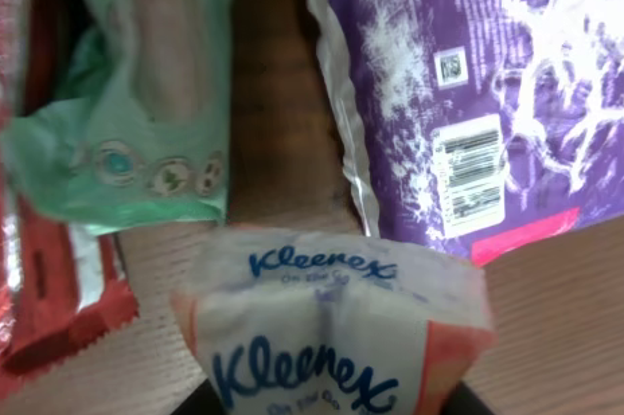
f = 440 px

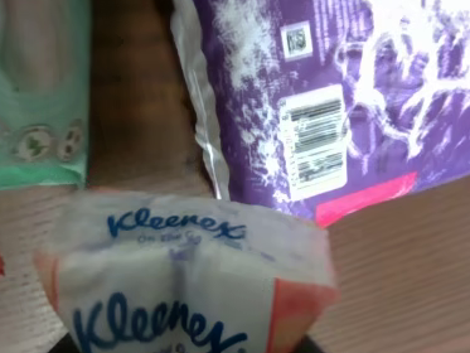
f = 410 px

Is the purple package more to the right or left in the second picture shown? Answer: right
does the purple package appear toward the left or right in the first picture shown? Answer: right
